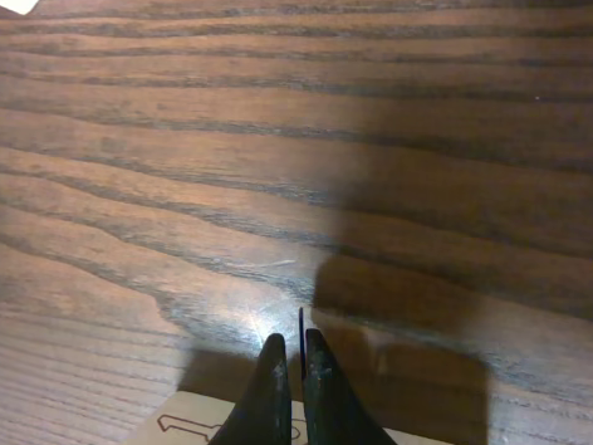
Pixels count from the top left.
Query: Can you tell if the point at x=119, y=140 is more than 20 cm away from the camera?
Result: no
Query: distance the point at x=0, y=273 and the point at x=157, y=214
Tell me briefly.
Result: About 7.2 cm.
Query: Distance of the point at x=72, y=311 relative to the point at x=23, y=275? Tell me briefly.
Result: About 2.4 cm, straight-line.
Query: How much extra distance from the camera does the point at x=0, y=273 have compared with the point at x=239, y=65? Tell me briefly.
Result: Roughly 3.3 cm farther from the camera.
Query: Give the depth of the point at x=72, y=311 relative to the camera. Tell me briefly.
Result: 13.6 cm, roughly.
Query: Quick one: depth of the point at x=277, y=182? Tell me briefly.
Result: Somewhere near 11.1 cm.
Query: In this picture, how far from the camera is the point at x=23, y=275? Tell me briefly.
Result: Roughly 14.1 cm.
Query: Please tell me the depth of the point at x=157, y=214 as seen from the camera. Tell me briefly.
Result: Its depth is about 12.3 cm.
